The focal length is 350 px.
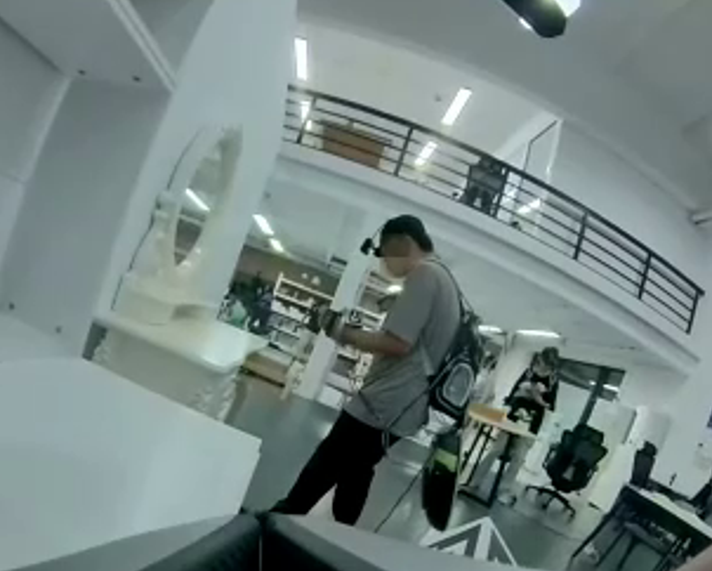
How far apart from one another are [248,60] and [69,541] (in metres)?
1.823

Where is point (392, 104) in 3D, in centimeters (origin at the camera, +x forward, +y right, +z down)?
(563.2, 65.5, -285.7)

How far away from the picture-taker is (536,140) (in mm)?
5854

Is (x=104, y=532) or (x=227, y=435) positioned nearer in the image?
(x=104, y=532)

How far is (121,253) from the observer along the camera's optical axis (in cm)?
99.2

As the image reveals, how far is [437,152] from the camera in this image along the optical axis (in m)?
5.278

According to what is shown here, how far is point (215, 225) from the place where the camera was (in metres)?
1.737

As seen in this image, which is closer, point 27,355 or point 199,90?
point 27,355

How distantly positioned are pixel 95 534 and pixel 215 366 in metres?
0.781

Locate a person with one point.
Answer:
(394, 359)

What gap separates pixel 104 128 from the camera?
55.0cm

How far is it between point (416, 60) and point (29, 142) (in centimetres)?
585.6

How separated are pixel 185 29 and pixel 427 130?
16.964 feet

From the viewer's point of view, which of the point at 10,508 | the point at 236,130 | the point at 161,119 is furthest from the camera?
the point at 236,130

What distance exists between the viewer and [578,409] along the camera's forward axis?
5.664 meters

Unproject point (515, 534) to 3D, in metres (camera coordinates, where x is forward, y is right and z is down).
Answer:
(2.957, 1.665, 2.295)

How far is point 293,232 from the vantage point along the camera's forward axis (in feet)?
16.857

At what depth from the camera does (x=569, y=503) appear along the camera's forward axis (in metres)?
4.046
